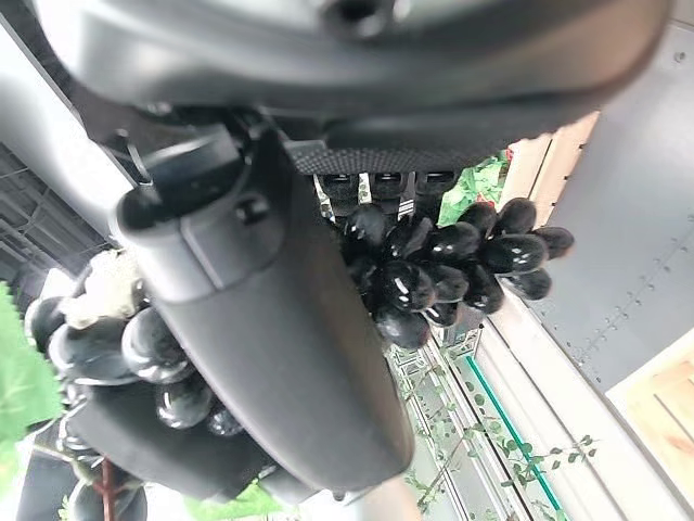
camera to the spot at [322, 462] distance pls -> Somewhere near 2.9 in.
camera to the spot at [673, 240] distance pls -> Somewhere near 18.9 in.
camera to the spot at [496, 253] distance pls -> Somewhere near 4.7 in.
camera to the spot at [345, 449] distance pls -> Somewhere near 2.9 in.
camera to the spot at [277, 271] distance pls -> Somewhere near 2.0 in.
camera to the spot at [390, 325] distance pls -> Somewhere near 4.0 in.
